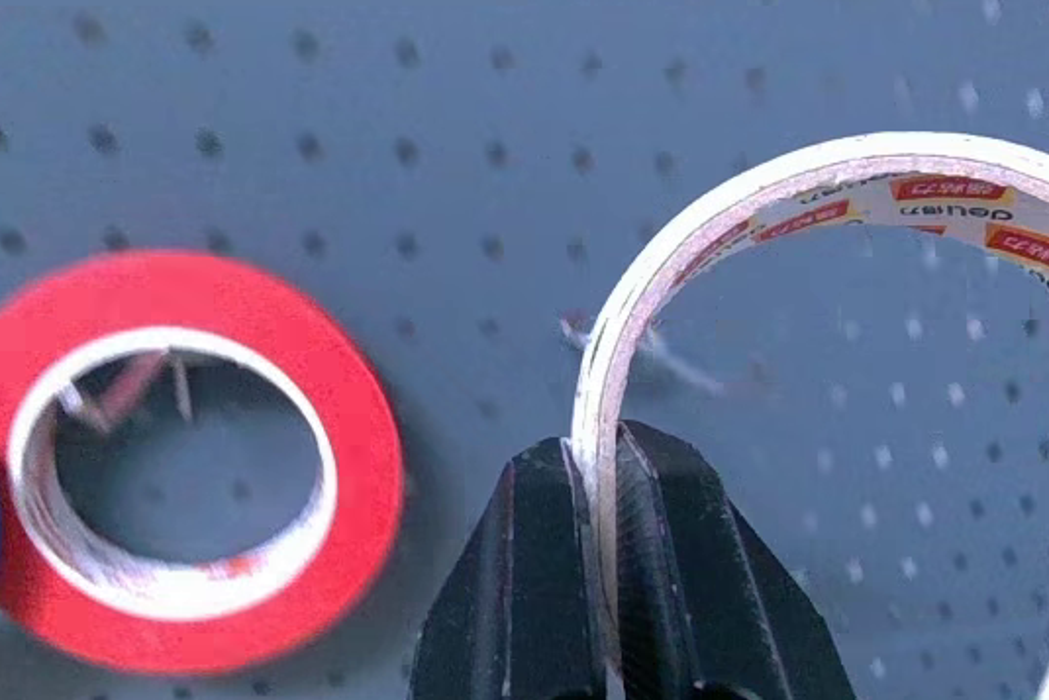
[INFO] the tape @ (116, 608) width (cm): 9.5
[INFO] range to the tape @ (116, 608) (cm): 20.1
